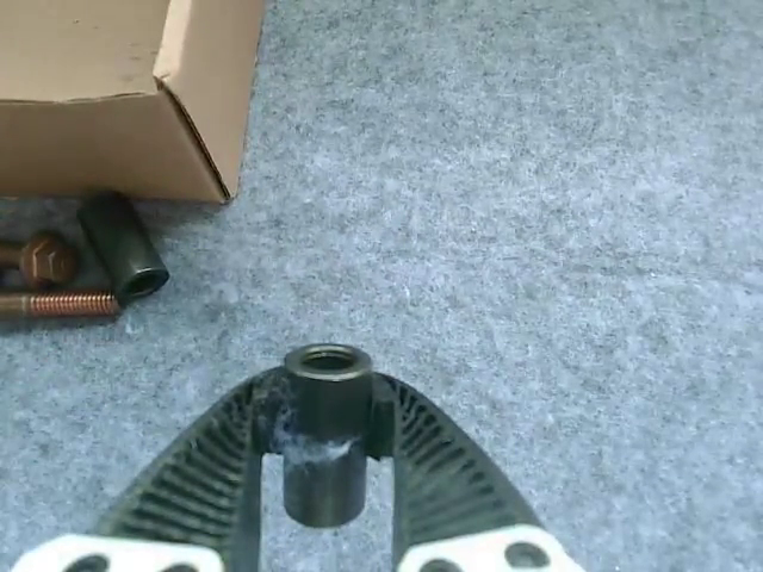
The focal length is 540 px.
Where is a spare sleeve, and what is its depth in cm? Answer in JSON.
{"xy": [121, 248], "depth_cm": 17.9}
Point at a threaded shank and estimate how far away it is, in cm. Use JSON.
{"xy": [61, 306], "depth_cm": 18.2}
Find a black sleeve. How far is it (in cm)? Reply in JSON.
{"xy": [323, 453], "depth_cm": 10.8}
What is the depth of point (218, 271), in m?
0.195
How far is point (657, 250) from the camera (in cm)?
19.2
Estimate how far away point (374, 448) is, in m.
0.113
